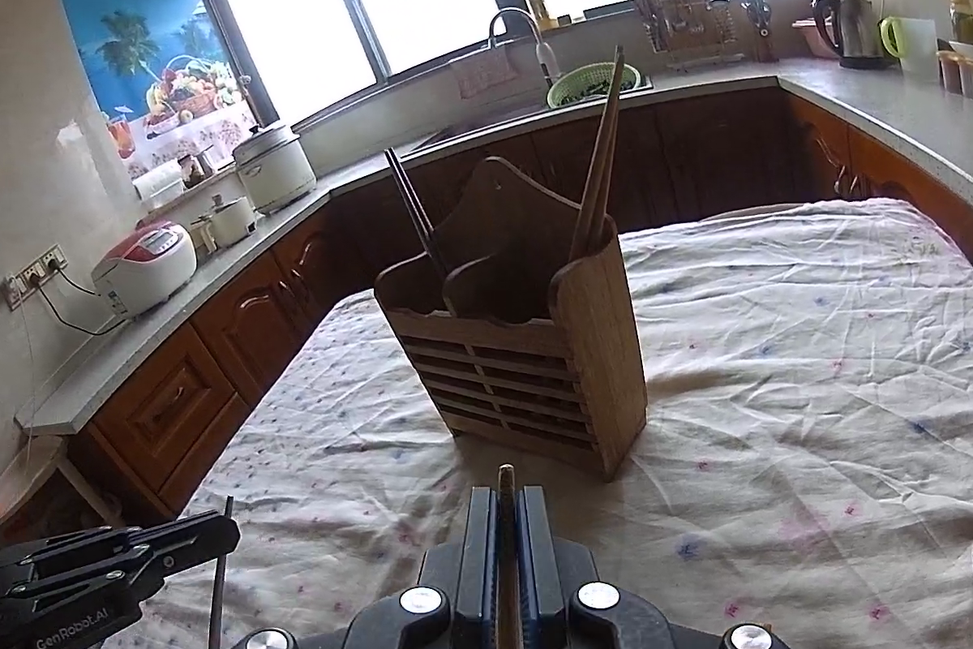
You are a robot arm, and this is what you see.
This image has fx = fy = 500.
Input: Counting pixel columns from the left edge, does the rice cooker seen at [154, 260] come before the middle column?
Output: yes
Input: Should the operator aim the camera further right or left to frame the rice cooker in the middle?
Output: left
